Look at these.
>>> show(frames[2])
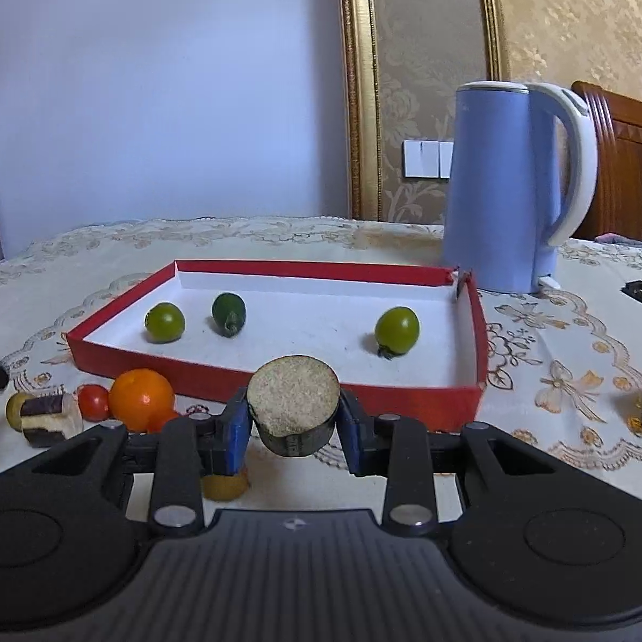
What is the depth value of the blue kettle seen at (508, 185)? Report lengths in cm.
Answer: Roughly 36.4 cm.
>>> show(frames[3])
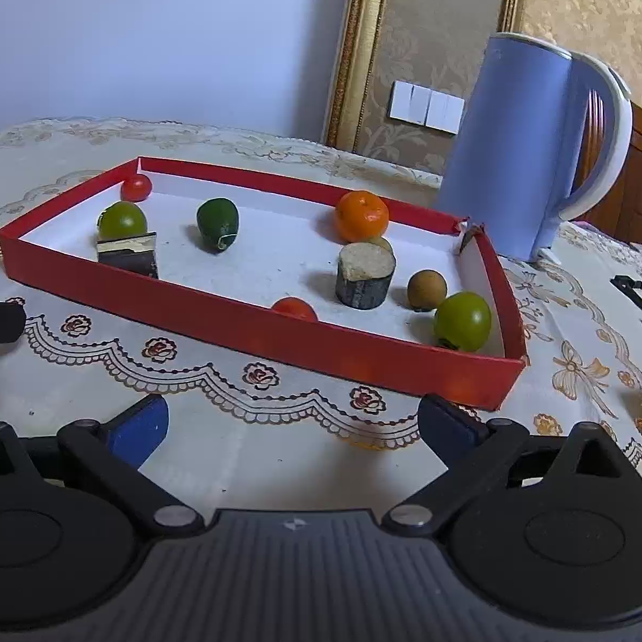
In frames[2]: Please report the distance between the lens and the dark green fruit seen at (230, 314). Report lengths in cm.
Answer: Roughly 33.8 cm.
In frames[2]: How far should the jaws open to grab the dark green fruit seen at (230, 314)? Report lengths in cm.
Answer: Roughly 3.0 cm.
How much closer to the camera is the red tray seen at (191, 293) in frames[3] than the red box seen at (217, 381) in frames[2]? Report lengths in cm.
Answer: 7.1 cm.
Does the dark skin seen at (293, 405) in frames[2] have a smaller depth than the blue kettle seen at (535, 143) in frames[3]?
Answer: Yes.
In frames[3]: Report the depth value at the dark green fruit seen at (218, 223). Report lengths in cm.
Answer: Roughly 26.8 cm.
